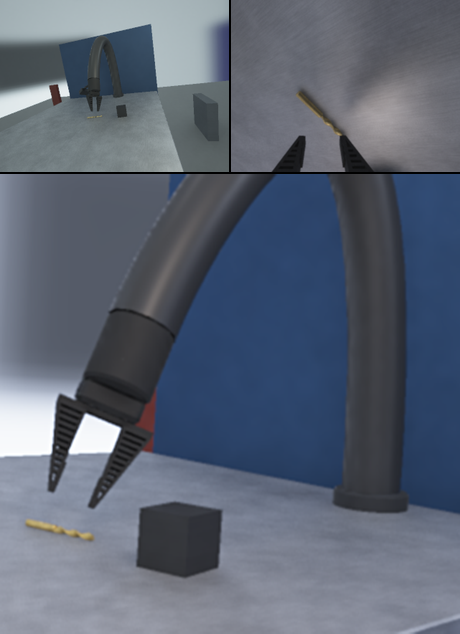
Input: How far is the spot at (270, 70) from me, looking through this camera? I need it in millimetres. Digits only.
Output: 152
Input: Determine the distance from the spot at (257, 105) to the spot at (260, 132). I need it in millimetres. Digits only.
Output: 72
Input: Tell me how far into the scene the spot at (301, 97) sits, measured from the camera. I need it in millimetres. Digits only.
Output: 155
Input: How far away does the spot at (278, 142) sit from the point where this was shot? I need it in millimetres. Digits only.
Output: 241
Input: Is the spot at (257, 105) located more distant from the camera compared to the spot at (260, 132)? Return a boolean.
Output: false
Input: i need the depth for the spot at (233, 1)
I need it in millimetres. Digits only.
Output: 118
